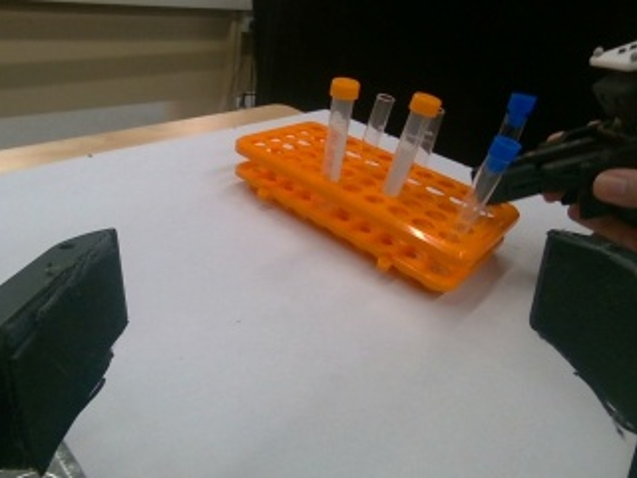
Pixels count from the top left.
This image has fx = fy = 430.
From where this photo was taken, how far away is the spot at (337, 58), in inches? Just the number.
57
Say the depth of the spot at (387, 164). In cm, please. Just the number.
43
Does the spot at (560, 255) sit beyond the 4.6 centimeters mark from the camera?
Yep
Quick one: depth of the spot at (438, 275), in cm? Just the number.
33
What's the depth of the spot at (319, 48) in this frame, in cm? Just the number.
147
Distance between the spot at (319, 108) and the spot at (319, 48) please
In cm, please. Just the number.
20
